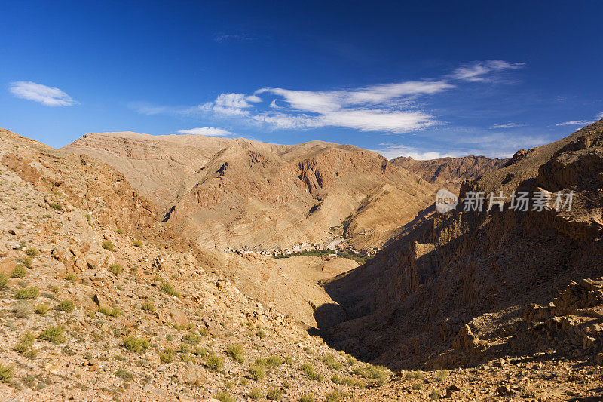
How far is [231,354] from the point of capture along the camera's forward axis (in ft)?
44.9

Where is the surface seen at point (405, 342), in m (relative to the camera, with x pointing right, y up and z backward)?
(8.98, -12.21, -26.44)

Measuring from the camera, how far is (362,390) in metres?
12.7

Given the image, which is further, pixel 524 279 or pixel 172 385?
pixel 524 279

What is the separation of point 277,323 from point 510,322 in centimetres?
1364

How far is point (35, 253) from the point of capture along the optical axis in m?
12.1

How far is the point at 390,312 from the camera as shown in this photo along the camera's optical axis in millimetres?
36344

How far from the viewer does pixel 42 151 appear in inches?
768

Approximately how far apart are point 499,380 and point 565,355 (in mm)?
3023

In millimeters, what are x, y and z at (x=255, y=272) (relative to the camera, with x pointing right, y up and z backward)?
(-6202, -9738, -41500)

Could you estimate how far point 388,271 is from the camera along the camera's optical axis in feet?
182

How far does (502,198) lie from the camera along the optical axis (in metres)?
37.8

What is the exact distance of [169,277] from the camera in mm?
17500

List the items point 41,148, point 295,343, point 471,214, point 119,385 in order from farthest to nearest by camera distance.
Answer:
point 471,214 → point 41,148 → point 295,343 → point 119,385

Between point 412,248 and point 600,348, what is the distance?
37615mm

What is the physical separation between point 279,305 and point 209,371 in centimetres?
2724

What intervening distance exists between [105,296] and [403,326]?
28.2 metres

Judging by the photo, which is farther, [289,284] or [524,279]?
[289,284]

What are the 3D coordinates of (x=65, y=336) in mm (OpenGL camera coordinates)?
(-7466, -4300, -9672)

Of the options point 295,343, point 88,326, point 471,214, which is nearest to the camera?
point 88,326

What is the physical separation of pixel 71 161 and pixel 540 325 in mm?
27878

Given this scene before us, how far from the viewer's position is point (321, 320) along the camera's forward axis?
42.2 meters

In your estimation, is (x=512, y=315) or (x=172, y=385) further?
(x=512, y=315)
